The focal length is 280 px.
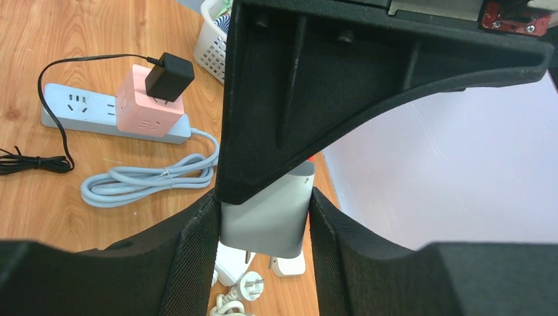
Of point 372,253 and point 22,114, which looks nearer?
point 372,253

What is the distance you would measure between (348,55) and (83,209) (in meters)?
0.325

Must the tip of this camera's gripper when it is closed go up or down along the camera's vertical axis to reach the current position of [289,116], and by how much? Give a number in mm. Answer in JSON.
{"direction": "up", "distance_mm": 34}

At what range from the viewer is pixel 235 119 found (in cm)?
10.8

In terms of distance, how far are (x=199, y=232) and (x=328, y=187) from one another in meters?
0.612

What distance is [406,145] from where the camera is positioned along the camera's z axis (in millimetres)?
619

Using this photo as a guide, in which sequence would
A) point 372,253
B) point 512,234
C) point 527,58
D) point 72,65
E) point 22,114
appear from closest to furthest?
1. point 372,253
2. point 527,58
3. point 22,114
4. point 72,65
5. point 512,234

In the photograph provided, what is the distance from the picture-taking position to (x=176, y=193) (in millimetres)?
390

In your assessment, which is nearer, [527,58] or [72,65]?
[527,58]

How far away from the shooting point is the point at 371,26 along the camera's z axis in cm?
8.7

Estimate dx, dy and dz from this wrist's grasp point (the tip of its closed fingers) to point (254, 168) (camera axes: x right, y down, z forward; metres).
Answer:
(-0.003, -0.014, -0.036)

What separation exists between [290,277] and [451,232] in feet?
1.064

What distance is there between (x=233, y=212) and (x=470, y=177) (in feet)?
1.874

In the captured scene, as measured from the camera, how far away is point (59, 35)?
0.371 metres

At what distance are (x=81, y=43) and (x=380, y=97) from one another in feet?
1.455

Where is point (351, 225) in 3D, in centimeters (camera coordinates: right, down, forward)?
(2.4, 2.2, 8.9)

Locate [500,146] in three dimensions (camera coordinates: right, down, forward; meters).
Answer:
(0.403, -0.017, 0.504)

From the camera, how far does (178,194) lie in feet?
1.286

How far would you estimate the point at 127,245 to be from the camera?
0.072 metres

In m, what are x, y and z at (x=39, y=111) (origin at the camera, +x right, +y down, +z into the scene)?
(-0.267, -0.050, 0.315)

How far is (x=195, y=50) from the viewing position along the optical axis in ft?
1.698

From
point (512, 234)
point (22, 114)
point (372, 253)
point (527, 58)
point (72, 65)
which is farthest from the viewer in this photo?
point (512, 234)

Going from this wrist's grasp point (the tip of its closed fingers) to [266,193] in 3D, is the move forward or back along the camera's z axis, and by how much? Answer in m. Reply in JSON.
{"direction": "back", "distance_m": 0.028}

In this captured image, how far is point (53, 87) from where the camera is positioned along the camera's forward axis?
0.310 metres

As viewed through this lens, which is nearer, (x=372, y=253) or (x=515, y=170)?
(x=372, y=253)

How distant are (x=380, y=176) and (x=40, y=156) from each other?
0.605 meters

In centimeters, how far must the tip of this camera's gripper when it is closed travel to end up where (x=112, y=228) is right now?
25.0
